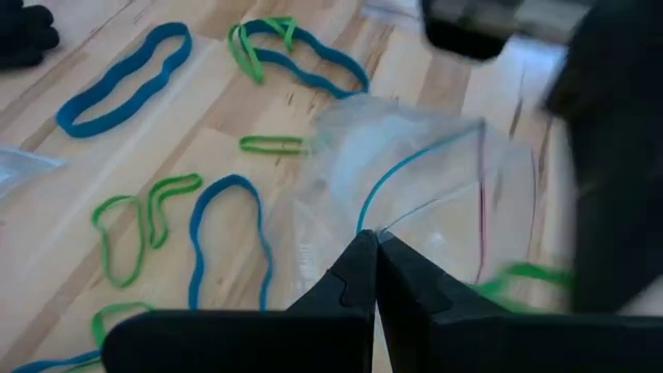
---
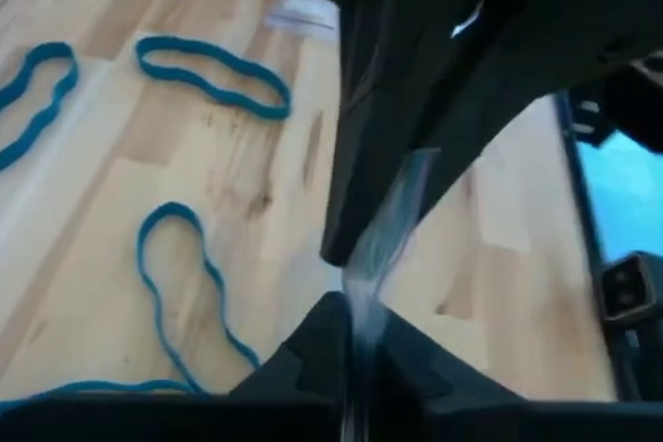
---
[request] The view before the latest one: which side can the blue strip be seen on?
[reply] left
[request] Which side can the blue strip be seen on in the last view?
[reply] left
